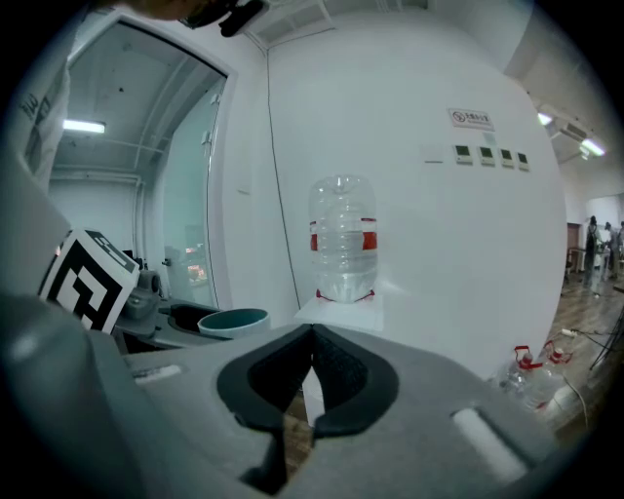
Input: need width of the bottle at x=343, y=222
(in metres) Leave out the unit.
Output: 0.216
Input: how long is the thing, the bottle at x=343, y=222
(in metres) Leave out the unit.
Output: 0.448
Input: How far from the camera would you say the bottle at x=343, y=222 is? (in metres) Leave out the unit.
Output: 0.449
